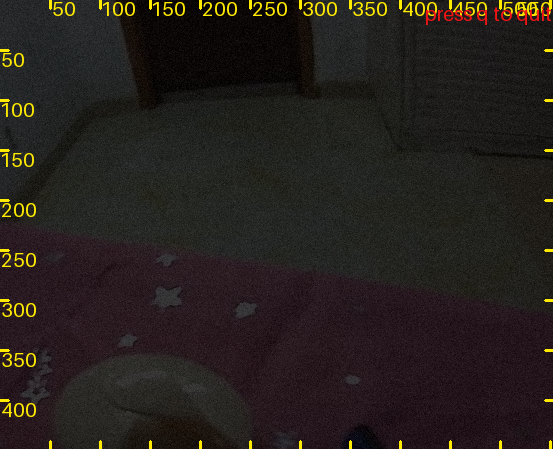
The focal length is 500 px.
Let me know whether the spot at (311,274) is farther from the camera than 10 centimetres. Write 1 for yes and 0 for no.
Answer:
1
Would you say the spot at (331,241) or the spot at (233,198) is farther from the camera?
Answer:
The spot at (233,198)
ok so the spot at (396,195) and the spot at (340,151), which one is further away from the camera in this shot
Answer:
The spot at (340,151)
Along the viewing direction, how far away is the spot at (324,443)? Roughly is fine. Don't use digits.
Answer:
Sixteen centimetres
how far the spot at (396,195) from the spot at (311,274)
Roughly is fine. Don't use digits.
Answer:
One hundred fifty-two centimetres
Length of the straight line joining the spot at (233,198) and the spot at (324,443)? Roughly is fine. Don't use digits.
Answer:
One hundred fifty-nine centimetres
